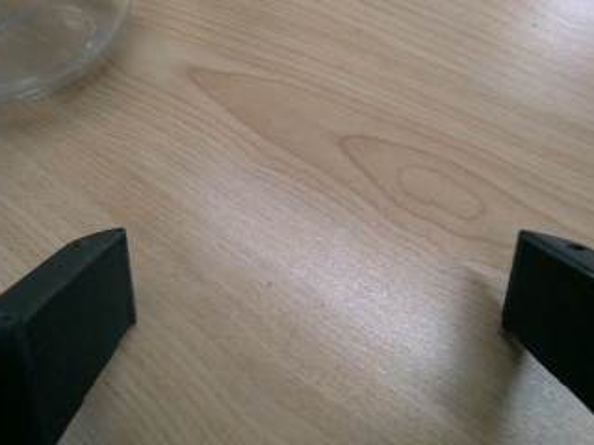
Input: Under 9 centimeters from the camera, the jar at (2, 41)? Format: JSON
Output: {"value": false}
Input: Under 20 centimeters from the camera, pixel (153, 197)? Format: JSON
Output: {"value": true}
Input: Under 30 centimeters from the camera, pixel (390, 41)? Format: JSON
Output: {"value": true}
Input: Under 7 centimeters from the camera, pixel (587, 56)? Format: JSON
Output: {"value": false}
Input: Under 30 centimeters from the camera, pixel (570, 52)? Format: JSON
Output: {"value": true}
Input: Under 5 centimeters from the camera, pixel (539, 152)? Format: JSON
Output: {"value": false}
